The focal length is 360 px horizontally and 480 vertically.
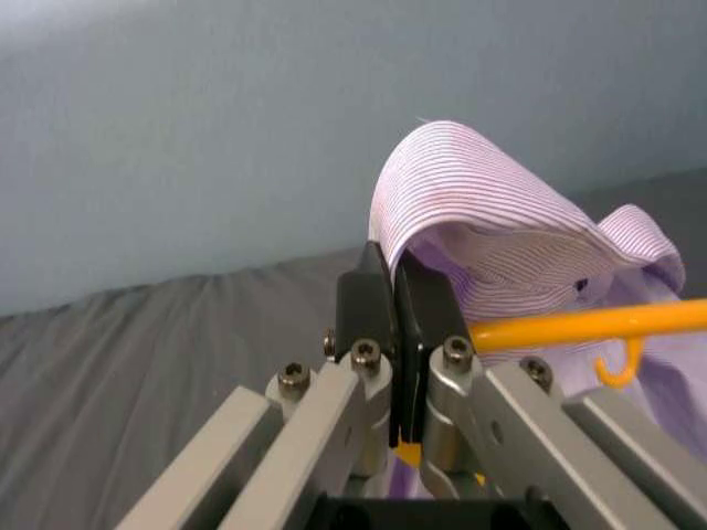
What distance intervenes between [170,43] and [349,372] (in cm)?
52.6

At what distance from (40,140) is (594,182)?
0.880 meters

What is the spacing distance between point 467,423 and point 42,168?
0.711m

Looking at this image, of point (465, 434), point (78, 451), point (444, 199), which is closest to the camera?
point (465, 434)

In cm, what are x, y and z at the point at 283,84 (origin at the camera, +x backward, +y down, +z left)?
(-51.4, -19.2, 9.3)

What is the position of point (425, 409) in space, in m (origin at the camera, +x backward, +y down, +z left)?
(-0.098, 0.030, -0.021)

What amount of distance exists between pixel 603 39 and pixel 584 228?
501 millimetres

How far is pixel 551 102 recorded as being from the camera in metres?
0.537

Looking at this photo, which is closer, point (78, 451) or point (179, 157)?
point (78, 451)

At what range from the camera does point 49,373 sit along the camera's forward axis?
1.754 feet

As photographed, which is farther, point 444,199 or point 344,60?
point 344,60

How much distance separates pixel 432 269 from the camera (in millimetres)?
119

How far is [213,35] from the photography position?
1.578ft

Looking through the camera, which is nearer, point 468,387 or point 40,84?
point 468,387

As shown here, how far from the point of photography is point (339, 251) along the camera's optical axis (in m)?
0.635

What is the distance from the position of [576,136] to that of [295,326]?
0.488 meters

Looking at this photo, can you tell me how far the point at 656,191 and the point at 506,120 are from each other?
0.237 metres

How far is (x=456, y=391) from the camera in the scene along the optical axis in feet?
0.281

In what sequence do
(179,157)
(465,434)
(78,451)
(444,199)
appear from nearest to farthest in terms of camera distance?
(465,434), (444,199), (78,451), (179,157)

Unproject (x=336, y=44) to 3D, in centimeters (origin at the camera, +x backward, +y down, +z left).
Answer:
(-49.1, -22.5, 1.7)

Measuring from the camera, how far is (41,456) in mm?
446

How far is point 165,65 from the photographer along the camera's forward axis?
49.7cm

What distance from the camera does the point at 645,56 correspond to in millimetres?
509
